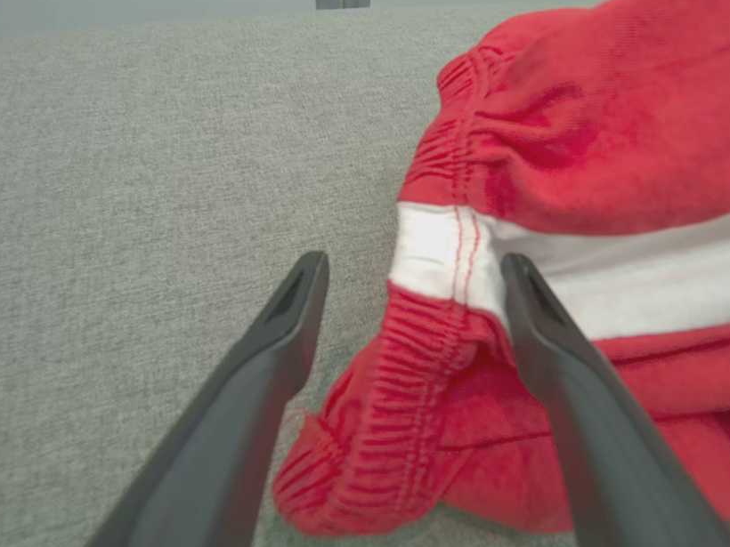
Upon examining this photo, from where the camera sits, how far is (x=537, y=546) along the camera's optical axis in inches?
4.28

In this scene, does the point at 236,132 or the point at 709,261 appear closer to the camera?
the point at 709,261

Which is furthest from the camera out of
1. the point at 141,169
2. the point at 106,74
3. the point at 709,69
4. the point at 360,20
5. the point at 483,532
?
the point at 360,20

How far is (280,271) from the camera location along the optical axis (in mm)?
152

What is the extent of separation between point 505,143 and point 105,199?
0.150 metres

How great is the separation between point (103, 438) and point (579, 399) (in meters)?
0.119

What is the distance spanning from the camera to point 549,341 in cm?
7.6

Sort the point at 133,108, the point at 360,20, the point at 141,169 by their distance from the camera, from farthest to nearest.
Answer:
the point at 360,20
the point at 133,108
the point at 141,169

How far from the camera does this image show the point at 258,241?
15.9cm

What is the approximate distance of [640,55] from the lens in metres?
0.088

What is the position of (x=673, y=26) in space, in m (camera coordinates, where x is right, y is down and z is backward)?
(0.070, -0.056, -0.087)

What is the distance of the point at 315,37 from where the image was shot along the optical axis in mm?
259

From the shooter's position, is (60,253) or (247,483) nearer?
(247,483)

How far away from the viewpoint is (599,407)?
0.214 feet

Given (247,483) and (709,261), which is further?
(709,261)

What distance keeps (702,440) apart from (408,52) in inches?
9.22

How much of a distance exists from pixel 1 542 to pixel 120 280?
0.243ft

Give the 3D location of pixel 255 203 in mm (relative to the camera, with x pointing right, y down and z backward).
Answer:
(-42, -27, -169)

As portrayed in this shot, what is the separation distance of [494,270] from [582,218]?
22mm

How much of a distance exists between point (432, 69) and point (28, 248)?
202 millimetres

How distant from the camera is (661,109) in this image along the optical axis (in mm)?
88

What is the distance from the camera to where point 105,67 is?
9.11 inches

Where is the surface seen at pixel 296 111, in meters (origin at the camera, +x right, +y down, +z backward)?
(-0.032, -0.077, -0.204)
